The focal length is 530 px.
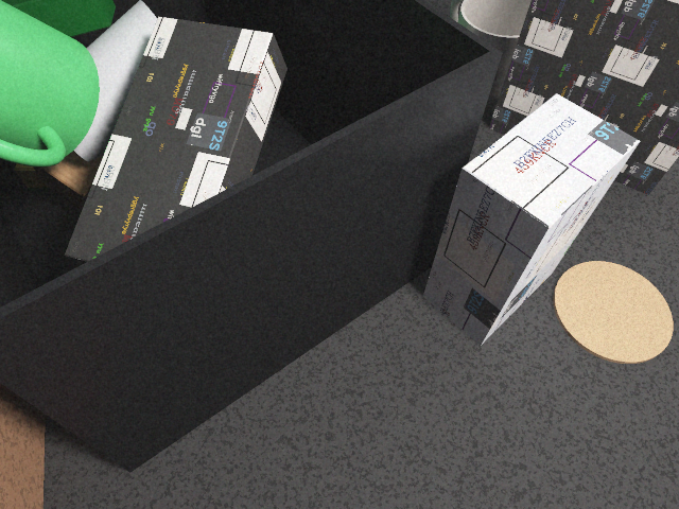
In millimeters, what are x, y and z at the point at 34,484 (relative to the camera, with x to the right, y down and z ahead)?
(-209, 157, 359)

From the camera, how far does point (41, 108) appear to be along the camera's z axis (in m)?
0.322

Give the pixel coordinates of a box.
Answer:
(521, 212)

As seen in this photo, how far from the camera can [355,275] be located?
1.269 ft

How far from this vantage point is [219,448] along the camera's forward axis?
389mm

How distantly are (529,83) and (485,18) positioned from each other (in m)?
0.157

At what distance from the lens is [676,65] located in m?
0.434

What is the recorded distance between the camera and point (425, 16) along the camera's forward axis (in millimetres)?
328

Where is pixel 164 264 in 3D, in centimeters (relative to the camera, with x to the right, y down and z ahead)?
(-8.0, 0.5, 24.2)

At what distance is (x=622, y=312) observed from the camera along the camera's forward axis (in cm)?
45.4

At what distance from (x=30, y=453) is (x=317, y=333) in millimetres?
218

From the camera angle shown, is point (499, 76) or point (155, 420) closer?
point (155, 420)

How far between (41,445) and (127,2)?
43.4 centimetres

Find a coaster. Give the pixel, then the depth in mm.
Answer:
(612, 312), 454 mm

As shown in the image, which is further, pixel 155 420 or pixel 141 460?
pixel 141 460

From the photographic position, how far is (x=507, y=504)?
37.2cm

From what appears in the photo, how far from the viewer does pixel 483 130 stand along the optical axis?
0.581 metres
